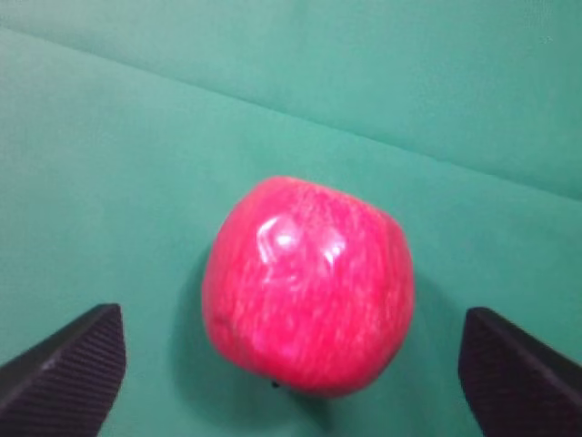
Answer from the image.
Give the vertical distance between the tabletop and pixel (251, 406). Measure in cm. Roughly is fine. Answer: 0 cm
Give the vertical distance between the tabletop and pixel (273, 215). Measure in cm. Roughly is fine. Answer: 7 cm
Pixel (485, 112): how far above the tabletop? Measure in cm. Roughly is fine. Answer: 0 cm
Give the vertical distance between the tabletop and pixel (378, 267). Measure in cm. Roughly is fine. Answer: 7 cm
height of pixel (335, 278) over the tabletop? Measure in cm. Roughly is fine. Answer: 8 cm
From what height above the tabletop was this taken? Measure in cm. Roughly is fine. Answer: 21 cm
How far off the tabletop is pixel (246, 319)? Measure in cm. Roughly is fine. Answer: 7 cm
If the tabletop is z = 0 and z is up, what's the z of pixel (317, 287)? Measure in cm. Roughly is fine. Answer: 8 cm
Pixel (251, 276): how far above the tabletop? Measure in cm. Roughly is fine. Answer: 7 cm
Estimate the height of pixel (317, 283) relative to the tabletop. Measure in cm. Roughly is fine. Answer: 8 cm
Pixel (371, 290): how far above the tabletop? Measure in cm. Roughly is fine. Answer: 7 cm
